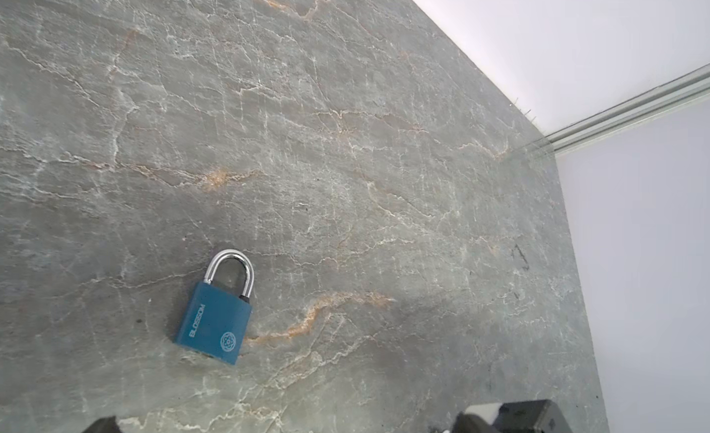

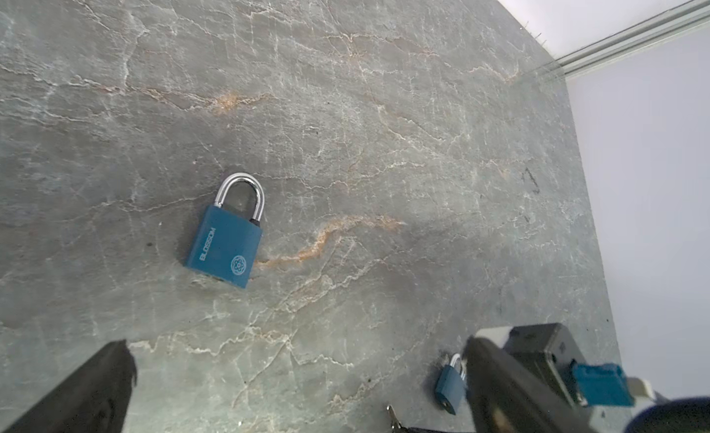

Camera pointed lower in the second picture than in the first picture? yes
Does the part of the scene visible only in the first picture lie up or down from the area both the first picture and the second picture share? up
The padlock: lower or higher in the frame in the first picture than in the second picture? lower
